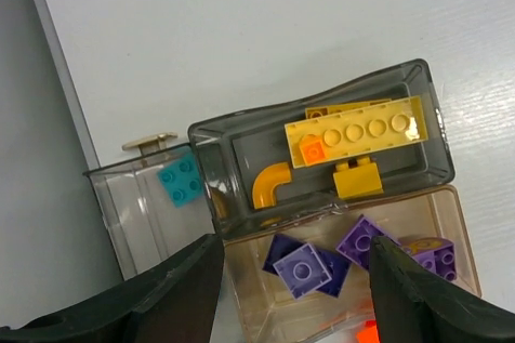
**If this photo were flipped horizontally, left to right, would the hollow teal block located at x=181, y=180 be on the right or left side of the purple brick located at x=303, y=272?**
right

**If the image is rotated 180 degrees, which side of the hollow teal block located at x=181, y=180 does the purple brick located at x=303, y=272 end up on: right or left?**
left

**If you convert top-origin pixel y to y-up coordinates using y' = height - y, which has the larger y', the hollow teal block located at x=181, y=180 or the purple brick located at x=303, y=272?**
the hollow teal block

